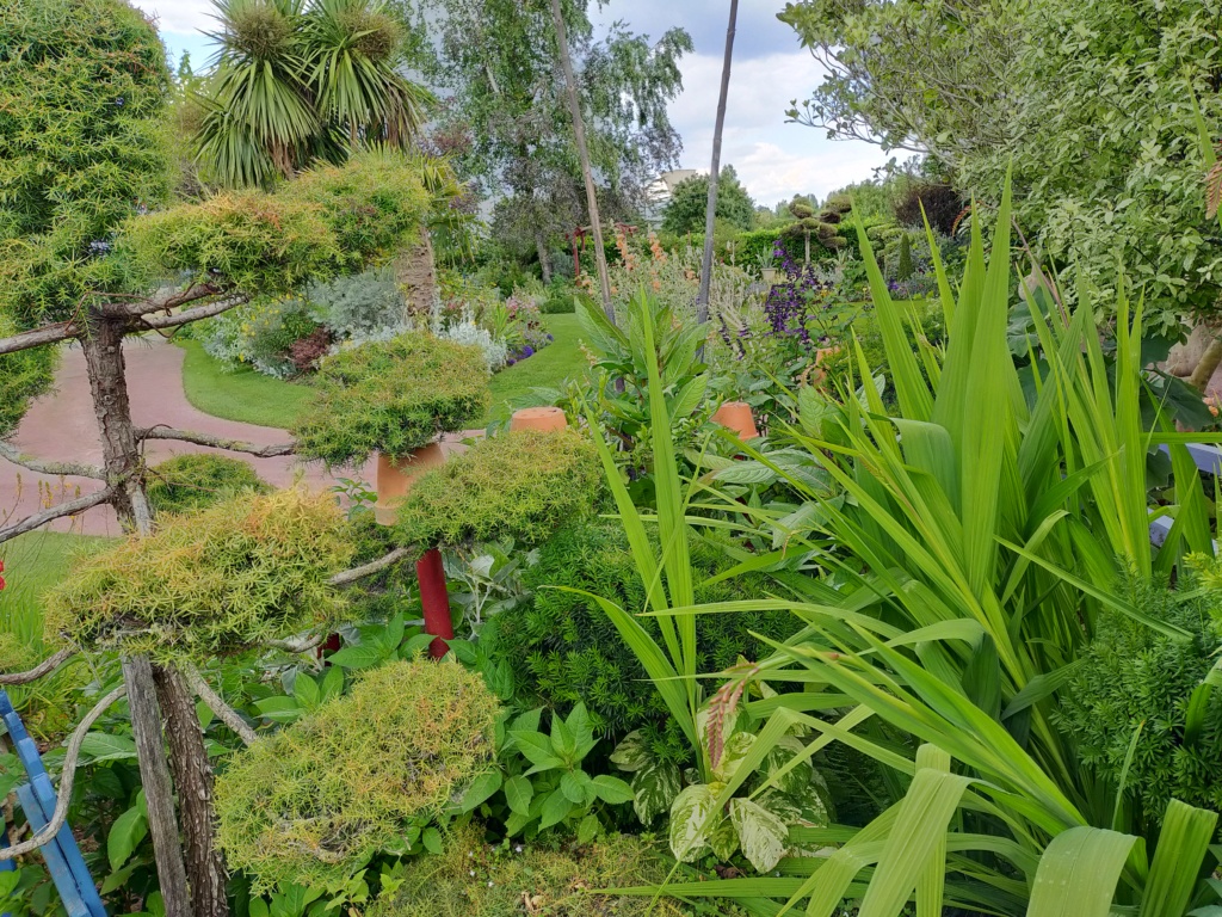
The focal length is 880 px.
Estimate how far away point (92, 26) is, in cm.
151.7
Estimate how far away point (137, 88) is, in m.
1.567
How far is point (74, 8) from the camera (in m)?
1.508
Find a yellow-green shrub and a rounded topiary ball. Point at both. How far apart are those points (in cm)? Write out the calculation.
Yellow-green shrub: at (210, 579), depth ~ 117.5 cm
Rounded topiary ball: at (353, 773), depth ~ 117.7 cm
Offset in the image plane ~ 32.3 cm
Depth offset = 117.7 - 117.5 = 0.2 cm
Total distance = sqrt(offset in the image plane**2 + depth offset**2) = sqrt(32.3**2 + 0.2**2) = 32.3 cm
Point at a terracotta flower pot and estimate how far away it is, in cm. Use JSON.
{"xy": [402, 477], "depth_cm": 186.1}
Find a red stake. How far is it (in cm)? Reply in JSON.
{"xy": [436, 602], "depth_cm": 182.1}
